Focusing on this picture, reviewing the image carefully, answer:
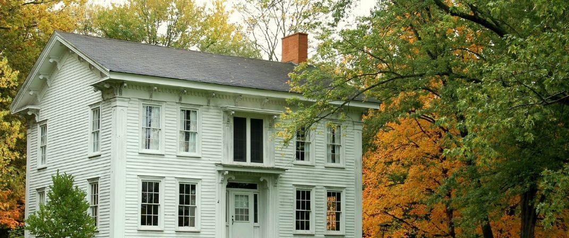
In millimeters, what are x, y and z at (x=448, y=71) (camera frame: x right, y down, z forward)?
(5131, -1478, 26141)

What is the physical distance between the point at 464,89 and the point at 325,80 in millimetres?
11326

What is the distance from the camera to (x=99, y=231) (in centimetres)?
2711

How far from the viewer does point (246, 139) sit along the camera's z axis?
29609 mm

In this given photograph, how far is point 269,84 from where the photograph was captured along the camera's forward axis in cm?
3030

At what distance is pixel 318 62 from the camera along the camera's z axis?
28.4m

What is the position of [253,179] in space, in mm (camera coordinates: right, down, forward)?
(-1122, 2168, 29938)

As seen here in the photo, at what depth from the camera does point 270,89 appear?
29516 mm

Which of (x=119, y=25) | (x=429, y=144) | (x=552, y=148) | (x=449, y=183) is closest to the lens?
(x=552, y=148)

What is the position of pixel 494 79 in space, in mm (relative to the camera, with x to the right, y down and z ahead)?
(4999, -947, 19875)

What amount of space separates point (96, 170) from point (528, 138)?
569 inches

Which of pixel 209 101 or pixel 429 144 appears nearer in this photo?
pixel 209 101

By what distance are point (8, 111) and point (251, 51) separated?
19.5 m

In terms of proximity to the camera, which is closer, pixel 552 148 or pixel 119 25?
pixel 552 148

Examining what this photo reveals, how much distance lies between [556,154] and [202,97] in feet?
38.4

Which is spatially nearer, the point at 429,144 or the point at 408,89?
the point at 408,89

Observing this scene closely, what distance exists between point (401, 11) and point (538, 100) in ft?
22.6

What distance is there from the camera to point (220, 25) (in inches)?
2062

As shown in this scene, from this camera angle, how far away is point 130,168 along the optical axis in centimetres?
2675

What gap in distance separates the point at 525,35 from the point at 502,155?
4010mm

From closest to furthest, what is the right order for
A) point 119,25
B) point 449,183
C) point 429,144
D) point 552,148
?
1. point 552,148
2. point 449,183
3. point 429,144
4. point 119,25

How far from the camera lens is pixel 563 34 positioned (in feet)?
60.8

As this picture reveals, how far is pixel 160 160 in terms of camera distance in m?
27.5
